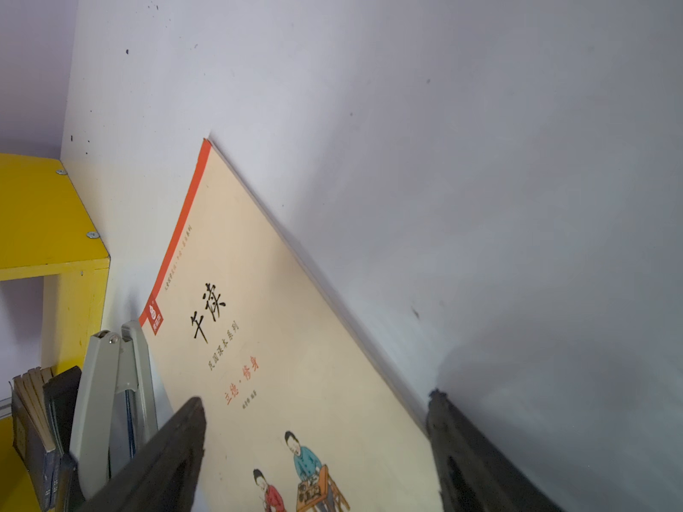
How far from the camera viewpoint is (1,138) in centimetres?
31.5

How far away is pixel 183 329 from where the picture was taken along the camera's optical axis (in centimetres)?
18.4

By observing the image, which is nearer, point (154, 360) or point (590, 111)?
point (590, 111)

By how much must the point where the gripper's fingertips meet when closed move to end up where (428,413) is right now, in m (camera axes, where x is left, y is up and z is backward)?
(-0.037, 0.002, -0.001)

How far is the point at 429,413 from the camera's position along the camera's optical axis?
0.10m

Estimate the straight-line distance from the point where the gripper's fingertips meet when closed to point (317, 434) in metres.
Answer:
0.04

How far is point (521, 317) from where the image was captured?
0.08 meters

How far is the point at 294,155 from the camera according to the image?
11.2 cm

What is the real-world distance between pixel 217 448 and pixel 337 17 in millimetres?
220

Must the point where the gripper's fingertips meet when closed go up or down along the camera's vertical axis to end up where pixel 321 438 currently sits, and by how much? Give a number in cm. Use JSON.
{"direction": "down", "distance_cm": 2.3}

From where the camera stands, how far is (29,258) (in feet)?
0.71

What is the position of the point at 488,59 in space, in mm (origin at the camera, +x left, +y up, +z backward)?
(-36, 45, -74)

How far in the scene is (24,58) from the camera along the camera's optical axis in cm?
28.2

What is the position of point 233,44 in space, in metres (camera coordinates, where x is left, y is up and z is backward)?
(0.051, 0.092, -0.127)

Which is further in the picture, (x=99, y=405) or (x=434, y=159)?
(x=99, y=405)

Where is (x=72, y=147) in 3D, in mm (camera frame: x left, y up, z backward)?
(312, 117, -300)

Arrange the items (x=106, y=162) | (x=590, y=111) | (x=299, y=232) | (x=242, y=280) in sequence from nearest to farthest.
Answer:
(x=590, y=111) < (x=299, y=232) < (x=242, y=280) < (x=106, y=162)

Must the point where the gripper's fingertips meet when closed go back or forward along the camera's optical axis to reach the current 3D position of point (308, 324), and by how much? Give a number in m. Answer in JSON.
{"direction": "forward", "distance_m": 0.023}

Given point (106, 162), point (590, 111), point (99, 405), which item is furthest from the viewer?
point (106, 162)

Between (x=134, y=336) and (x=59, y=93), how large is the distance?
0.33 m

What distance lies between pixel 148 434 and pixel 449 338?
261 mm

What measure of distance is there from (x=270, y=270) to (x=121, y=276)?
203 millimetres

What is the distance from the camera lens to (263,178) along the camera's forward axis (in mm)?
124

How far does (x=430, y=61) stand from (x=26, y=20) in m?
0.44

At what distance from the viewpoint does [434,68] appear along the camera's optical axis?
81mm

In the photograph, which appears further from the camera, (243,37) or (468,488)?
(243,37)

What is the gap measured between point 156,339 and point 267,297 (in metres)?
0.14
